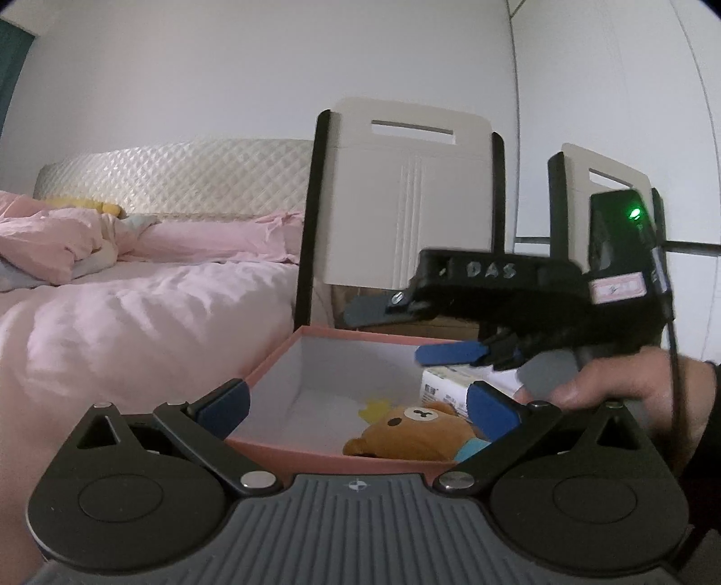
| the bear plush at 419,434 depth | 29 centimetres. |
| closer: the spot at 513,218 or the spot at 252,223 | The spot at 252,223. |
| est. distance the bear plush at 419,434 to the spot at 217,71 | 174 centimetres. |
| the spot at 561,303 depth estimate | 13 centimetres. |
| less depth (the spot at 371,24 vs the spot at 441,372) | The spot at 441,372. |
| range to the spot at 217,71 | 126 centimetres. |
